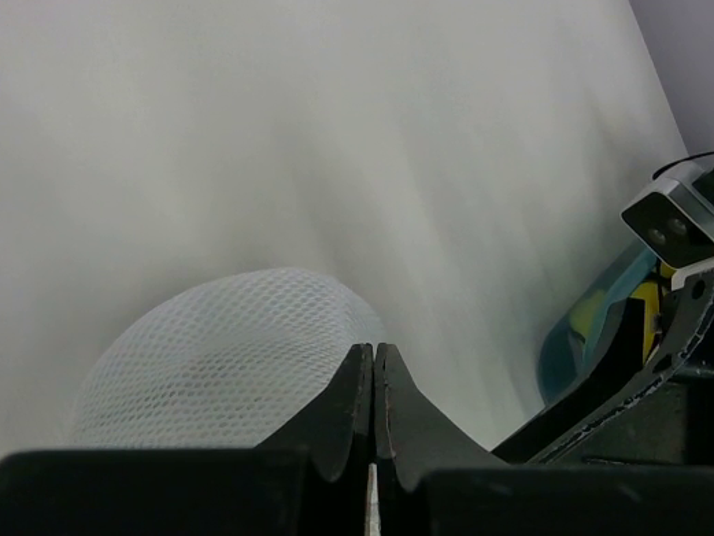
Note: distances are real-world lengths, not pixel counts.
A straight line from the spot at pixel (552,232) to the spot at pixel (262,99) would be 11 in long.
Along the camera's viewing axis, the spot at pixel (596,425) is 8 in out.
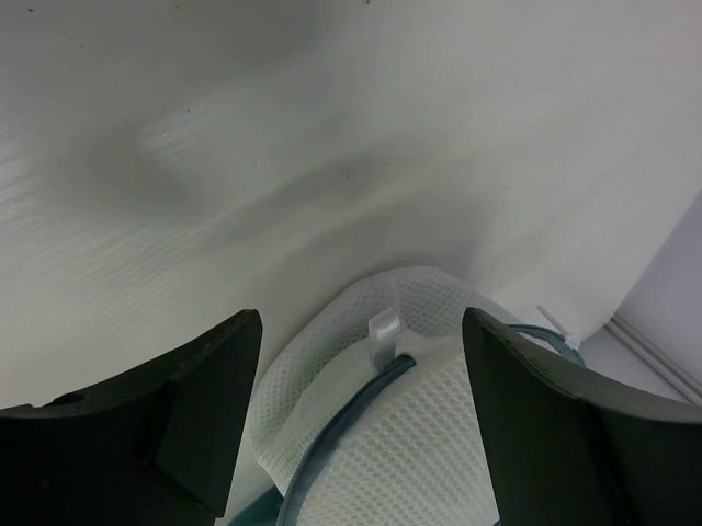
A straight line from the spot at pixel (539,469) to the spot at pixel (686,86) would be 14 in long.
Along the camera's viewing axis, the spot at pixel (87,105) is 5 in out.
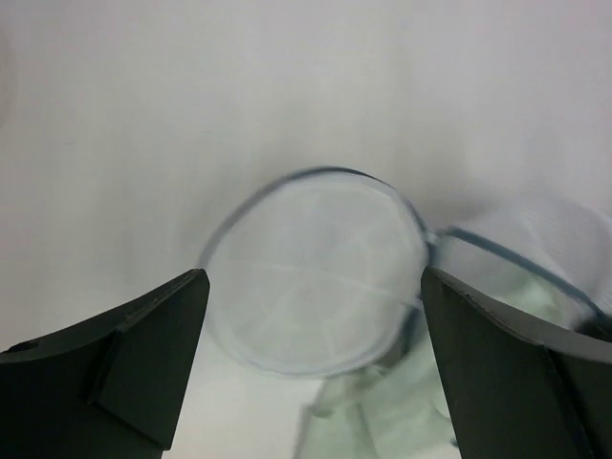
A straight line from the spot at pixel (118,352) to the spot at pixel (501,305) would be 4 in long.
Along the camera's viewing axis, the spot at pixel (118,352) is 3 in out.
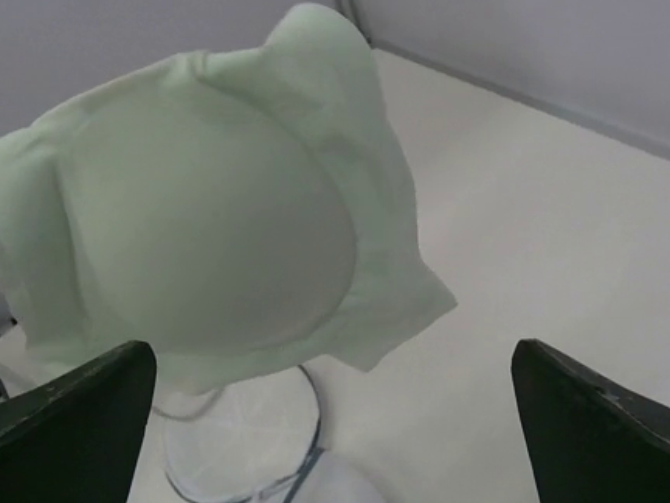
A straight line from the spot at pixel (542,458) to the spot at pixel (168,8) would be 32 in long.
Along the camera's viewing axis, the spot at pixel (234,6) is 34 in out.
